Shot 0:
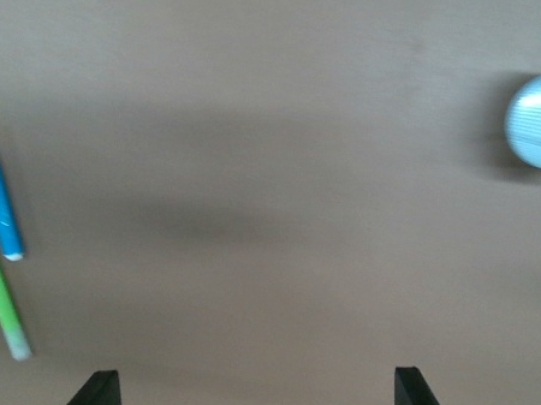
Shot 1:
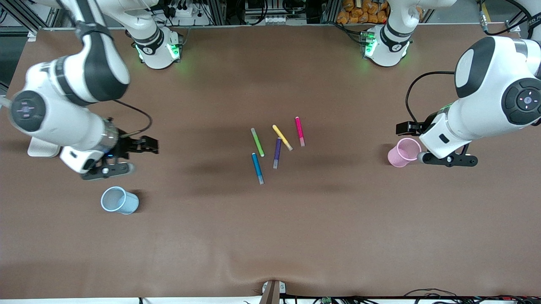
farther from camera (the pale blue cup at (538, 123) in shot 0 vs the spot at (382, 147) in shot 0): spot at (382, 147) in shot 0
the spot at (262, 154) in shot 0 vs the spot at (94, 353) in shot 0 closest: spot at (262, 154) in shot 0
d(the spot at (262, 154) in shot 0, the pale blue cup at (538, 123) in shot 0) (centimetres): 22.1
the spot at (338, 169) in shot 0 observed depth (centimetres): 41.2
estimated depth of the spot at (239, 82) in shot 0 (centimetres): 40.8
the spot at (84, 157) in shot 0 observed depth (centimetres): 44.5
